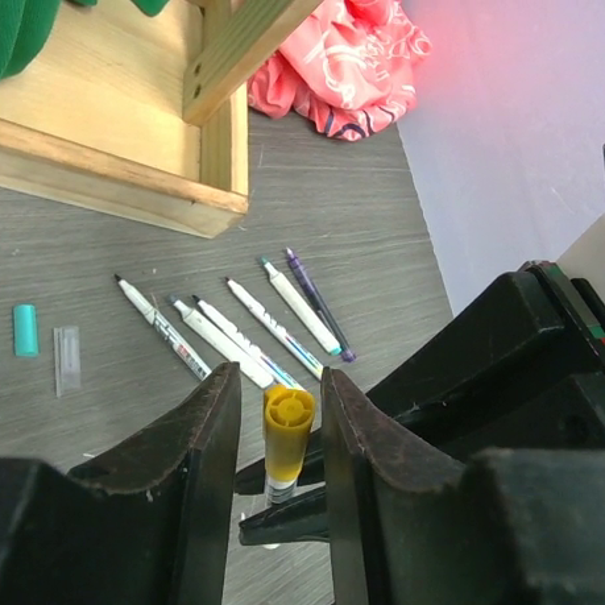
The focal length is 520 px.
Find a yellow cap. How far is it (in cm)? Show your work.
Location: (288, 407)
Opposite edges: (264, 433), (309, 433)
Span in pixels = 309 - 264 = 45 px
True span ≈ 1.1 cm
Depth = focal length · true span / span in pixels = 520 · 1.1 / 45 = 12.7 cm
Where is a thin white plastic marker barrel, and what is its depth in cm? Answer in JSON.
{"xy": [240, 293], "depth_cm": 41.7}
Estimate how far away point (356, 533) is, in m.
0.068
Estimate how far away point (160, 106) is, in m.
0.409
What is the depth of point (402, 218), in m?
0.599
